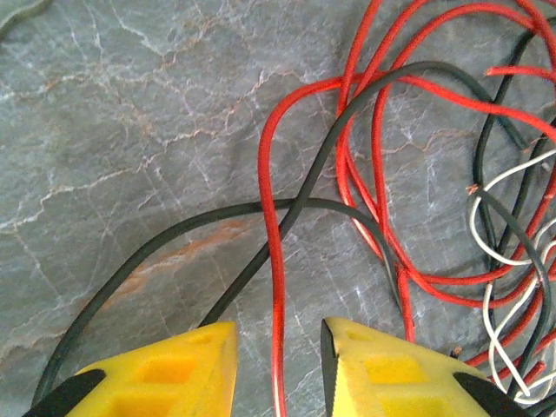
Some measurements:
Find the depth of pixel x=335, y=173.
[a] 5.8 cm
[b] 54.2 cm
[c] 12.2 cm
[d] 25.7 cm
c

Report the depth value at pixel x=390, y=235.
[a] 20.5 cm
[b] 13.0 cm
b

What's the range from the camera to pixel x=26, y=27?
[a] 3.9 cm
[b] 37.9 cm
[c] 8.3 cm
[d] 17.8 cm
c

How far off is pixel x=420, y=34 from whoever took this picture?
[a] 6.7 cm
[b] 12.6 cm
b

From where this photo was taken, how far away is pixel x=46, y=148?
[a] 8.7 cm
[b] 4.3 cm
a

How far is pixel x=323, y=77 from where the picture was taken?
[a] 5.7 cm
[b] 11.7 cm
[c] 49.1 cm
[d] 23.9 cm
b

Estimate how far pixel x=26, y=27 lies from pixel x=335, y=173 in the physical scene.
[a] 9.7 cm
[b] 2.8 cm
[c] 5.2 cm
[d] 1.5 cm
a

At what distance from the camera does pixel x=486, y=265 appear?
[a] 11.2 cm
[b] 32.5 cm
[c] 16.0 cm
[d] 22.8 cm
c

